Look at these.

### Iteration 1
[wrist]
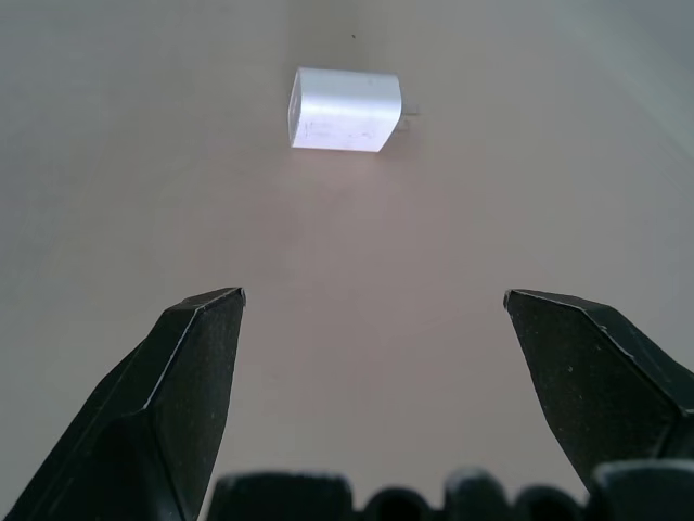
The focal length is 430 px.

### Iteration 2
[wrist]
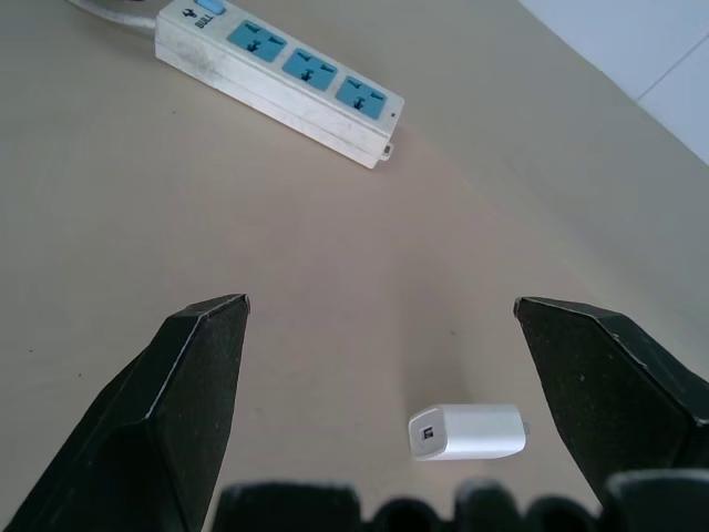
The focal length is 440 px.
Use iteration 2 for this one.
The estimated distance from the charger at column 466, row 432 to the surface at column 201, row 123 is 0.255 meters.
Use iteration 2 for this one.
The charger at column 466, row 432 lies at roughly 0.225 meters from the camera.
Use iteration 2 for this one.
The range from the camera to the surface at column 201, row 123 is 0.297 meters.
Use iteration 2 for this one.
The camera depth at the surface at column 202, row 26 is 0.285 meters.
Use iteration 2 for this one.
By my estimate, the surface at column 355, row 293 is 0.281 meters from the camera.
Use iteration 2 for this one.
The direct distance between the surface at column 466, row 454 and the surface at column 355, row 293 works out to 0.113 meters.
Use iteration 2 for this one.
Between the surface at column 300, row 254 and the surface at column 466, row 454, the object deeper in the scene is the surface at column 300, row 254.
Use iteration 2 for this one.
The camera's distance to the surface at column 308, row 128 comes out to 0.320 meters.
